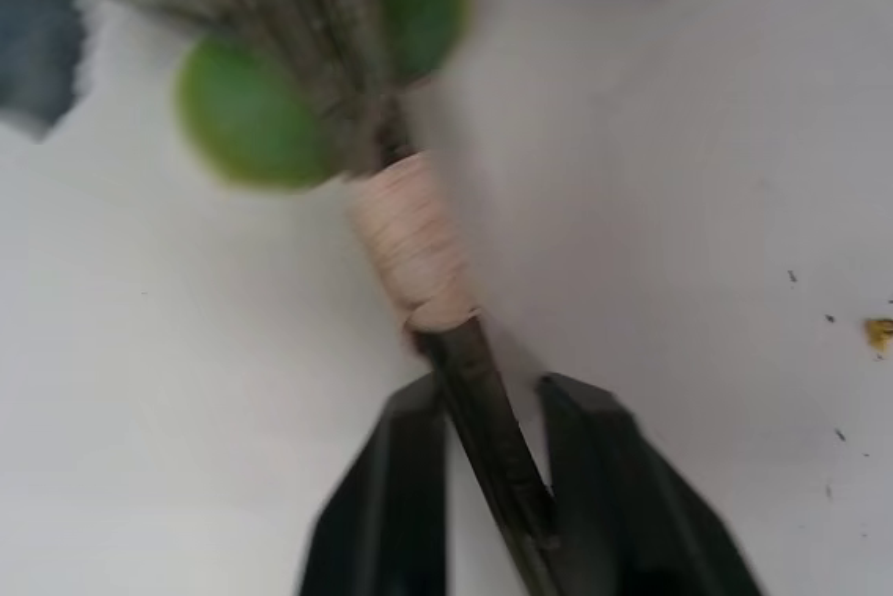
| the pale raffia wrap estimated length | 24 millimeters |
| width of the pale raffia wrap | 13 millimeters |
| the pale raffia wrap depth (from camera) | 90 millimeters |
